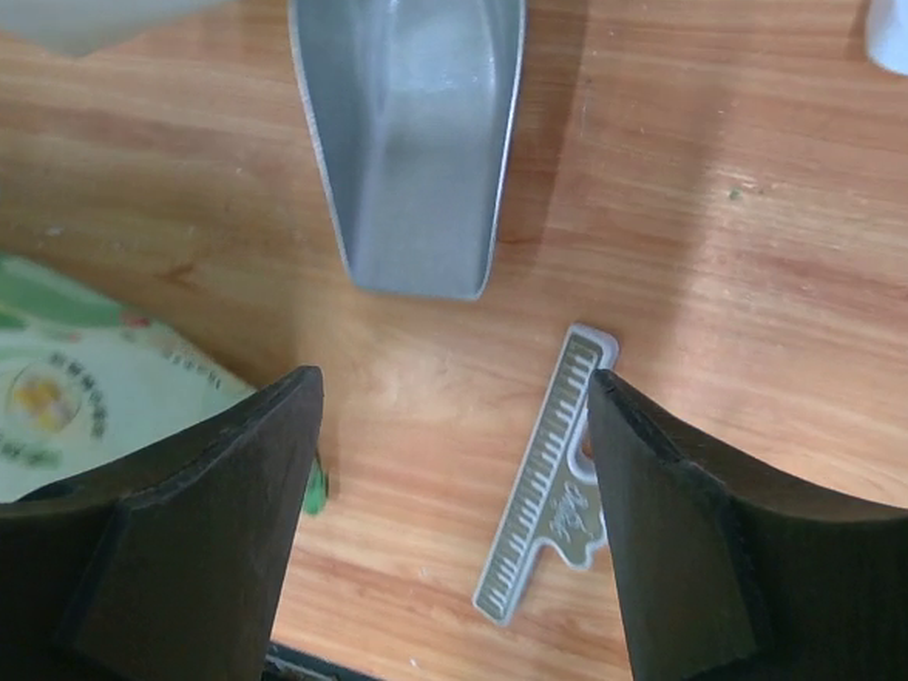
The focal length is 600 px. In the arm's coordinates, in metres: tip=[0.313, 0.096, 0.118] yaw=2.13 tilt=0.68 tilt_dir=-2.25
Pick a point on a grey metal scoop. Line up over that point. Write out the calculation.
Grey metal scoop: pixel (414, 111)
Spot straight below the gripper: (527, 299)
Error right in the image ≈ -0.045 m
Error up in the image ≈ 0.074 m
Image right, in the arm's axes = (cos(yaw), sin(yaw)) = (cos(2.13), sin(2.13)) = (-0.531, 0.848)
Image up, in the arm's axes = (-sin(yaw), cos(yaw)) = (-0.848, -0.531)
Move = error right × image right + error up × image up = -0.045 × (-0.531, 0.848) + 0.074 × (-0.848, -0.531) = (-0.039, -0.077) m
Target = tip + move = (0.313, 0.096) + (-0.039, -0.077) = (0.274, 0.019) m
Distance to move = √((-0.039)² + (-0.077)²) = 0.086 m
Lined up already (within 0.02 m)? 0.086 ≥ 0.02, so no
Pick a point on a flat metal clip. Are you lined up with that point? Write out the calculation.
Flat metal clip: pixel (553, 504)
Spot straight below the gripper: (527, 299)
Error right in the image ≈ 0.015 m
Error up in the image ≈ -0.086 m
Image right, in the arm's axes = (cos(yaw), sin(yaw)) = (cos(2.13), sin(2.13)) = (-0.531, 0.848)
Image up, in the arm's axes = (-sin(yaw), cos(yaw)) = (-0.848, -0.531)
Move = error right × image right + error up × image up = 0.015 × (-0.531, 0.848) + (-0.086) × (-0.848, -0.531) = (0.065, 0.058) m
Target = tip + move = (0.313, 0.096) + (0.065, 0.058) = (0.378, 0.154) m
Distance to move = √(0.065² + 0.058²) = 0.087 m
Lined up (within 0.02 m)? 0.087 ≥ 0.02, so no
